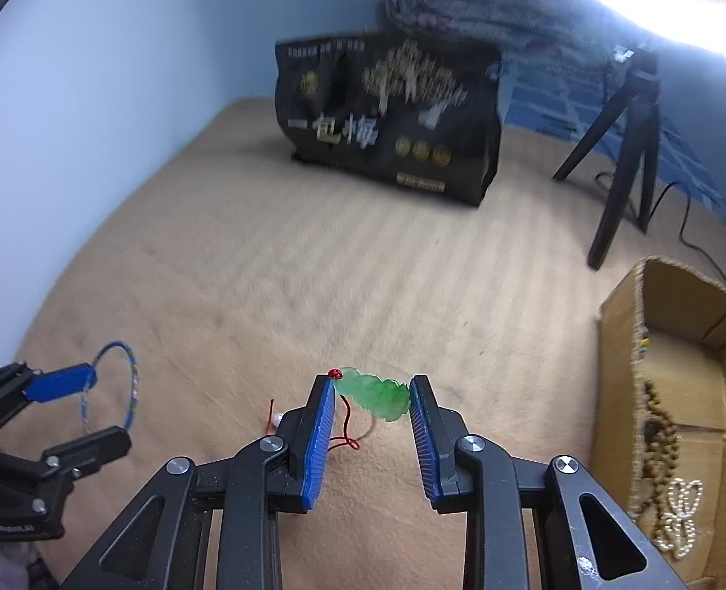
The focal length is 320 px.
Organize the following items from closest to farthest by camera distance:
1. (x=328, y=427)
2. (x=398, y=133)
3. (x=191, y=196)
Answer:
(x=328, y=427), (x=398, y=133), (x=191, y=196)

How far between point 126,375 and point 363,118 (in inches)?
12.20

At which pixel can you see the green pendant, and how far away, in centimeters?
(375,393), 11.7 centimeters

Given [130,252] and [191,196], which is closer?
[130,252]

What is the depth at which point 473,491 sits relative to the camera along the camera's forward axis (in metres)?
0.06

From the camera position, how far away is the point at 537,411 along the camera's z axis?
15.8cm

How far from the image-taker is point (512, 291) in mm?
210

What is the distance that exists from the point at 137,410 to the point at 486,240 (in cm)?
30.9

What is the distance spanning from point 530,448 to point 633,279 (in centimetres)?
11.7

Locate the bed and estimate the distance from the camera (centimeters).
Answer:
(254, 249), 26.3 centimeters

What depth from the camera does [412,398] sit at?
0.362ft

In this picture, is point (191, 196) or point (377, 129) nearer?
point (377, 129)

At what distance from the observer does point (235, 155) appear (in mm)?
380

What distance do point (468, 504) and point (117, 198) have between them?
553mm

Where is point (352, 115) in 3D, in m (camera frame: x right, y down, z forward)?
(-0.011, -0.172, 0.268)

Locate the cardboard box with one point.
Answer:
(697, 371)

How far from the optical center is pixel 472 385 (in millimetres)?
175

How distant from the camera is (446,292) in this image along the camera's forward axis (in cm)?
21.5

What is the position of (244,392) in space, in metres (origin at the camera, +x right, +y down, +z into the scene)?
(-0.077, 0.062, 0.187)

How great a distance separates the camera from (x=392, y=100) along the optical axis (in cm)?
24.0
